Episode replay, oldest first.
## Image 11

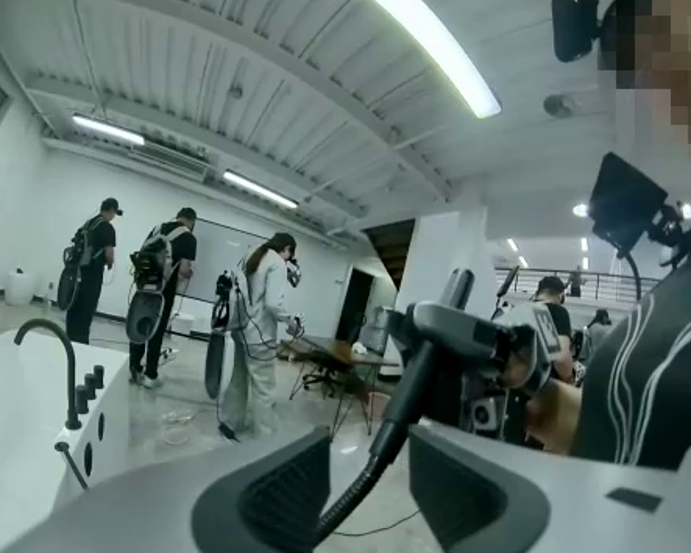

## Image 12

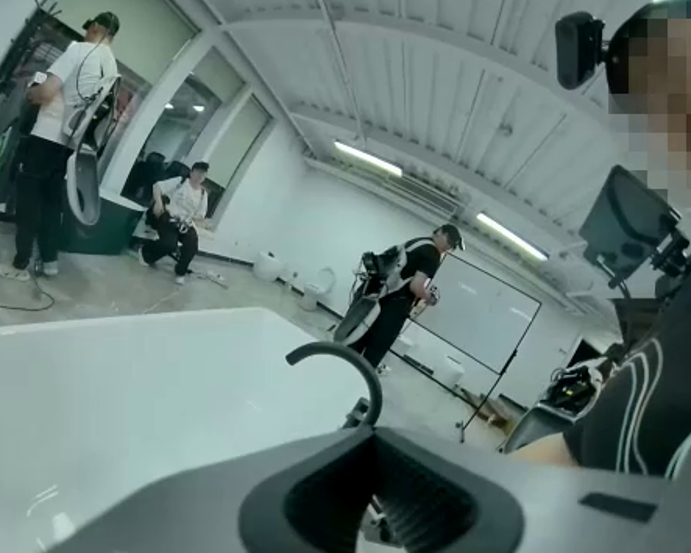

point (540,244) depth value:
9.1 feet.
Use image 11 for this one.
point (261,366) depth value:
4.5 feet.
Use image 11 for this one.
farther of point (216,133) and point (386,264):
Point (386,264).
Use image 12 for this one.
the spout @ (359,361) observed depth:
1.2 feet.
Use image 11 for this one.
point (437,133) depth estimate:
6.2 feet.
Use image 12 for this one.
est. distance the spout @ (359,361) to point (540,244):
12.3 feet.
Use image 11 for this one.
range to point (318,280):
16.0 feet.
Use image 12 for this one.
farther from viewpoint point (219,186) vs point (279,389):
Point (219,186).
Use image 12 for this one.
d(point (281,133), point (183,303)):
10.3 feet.
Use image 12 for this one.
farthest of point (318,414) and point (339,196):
Point (339,196).
